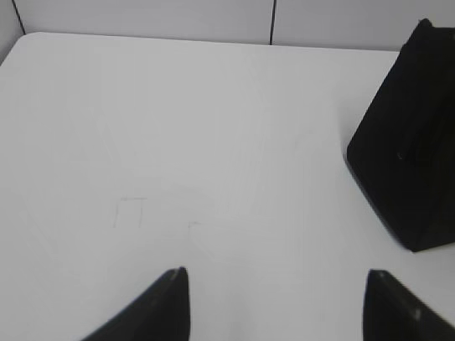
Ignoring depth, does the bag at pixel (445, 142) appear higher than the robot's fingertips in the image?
Yes.
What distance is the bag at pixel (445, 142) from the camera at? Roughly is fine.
348 mm.
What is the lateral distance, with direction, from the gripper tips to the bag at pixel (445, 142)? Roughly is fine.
Right by 144 mm.
